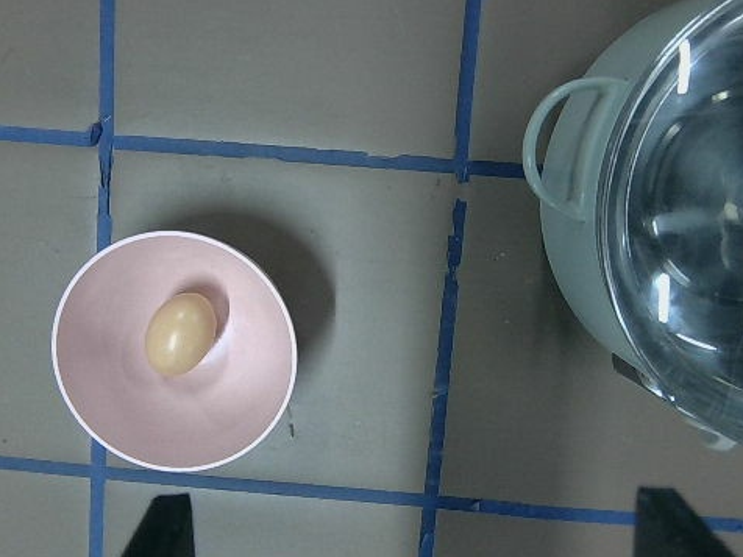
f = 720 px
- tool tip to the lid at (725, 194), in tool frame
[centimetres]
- 21.3 centimeters to the right, 6.0 centimeters up and 29.3 centimeters forward from the fingertips.
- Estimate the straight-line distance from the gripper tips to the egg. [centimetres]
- Looks like 33.7 centimeters.
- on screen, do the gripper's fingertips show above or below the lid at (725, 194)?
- In the image, the gripper's fingertips are below the lid at (725, 194).
